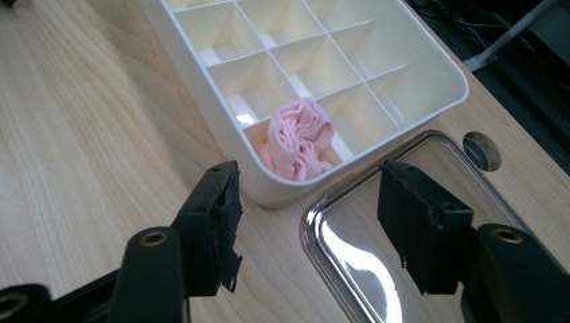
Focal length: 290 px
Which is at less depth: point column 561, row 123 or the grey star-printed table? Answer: grey star-printed table not visible
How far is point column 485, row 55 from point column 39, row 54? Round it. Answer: about 68 in
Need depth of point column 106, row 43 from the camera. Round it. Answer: about 10 in
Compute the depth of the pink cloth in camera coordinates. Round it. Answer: about 8 in
